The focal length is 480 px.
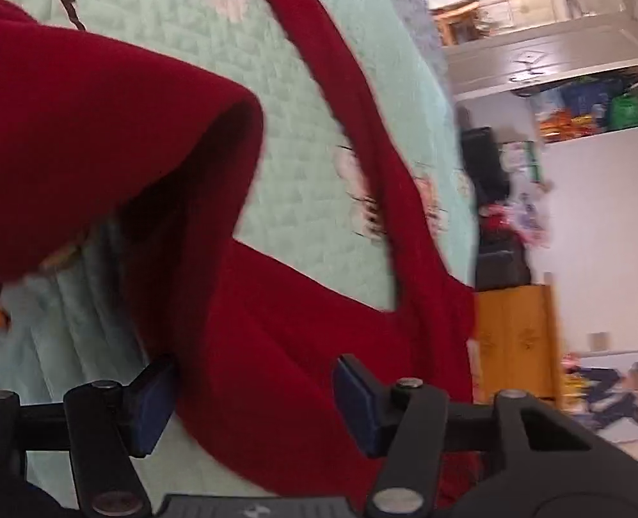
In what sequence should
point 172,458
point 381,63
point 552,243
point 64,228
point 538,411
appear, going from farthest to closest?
1. point 552,243
2. point 381,63
3. point 172,458
4. point 64,228
5. point 538,411

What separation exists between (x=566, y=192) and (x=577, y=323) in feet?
2.53

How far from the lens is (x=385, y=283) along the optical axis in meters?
0.46

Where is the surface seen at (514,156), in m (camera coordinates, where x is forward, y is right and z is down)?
(2.270, 1.013, -0.510)

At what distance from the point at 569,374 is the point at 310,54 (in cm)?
175.5

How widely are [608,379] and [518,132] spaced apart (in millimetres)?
1552

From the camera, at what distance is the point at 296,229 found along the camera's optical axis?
31.6 cm

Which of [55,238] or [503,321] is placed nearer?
[55,238]

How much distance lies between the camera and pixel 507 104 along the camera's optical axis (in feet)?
8.86

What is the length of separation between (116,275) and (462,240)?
2.839 ft

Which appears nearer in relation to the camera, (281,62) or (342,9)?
(281,62)

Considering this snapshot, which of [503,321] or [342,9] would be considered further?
[503,321]

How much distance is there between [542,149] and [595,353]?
1.28 metres

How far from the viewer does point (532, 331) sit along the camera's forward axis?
144.6cm

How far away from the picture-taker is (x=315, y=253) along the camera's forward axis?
0.34 metres

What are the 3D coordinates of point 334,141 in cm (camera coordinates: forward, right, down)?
(40.9, 1.5, -10.3)

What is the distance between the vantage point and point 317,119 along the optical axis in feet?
1.25

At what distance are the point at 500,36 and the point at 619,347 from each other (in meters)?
2.33

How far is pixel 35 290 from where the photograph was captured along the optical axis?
0.445 ft

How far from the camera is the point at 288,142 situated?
326 millimetres

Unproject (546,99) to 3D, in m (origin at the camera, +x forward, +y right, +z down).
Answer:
(2.645, 1.462, -0.978)

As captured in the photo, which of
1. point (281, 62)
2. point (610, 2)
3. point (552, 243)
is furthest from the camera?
point (610, 2)

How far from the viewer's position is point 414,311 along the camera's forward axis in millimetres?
497
